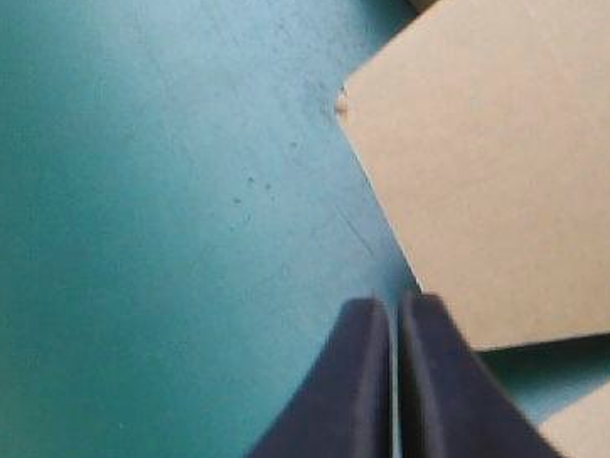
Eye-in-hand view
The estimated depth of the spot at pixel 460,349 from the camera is 9.7 centimetres.
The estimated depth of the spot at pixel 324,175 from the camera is 43.4 centimetres.
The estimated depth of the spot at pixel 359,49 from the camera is 48.3 centimetres.
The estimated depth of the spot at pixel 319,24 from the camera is 50.2 centimetres.
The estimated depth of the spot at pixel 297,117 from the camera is 46.2 centimetres.
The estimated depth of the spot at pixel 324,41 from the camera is 49.2 centimetres.
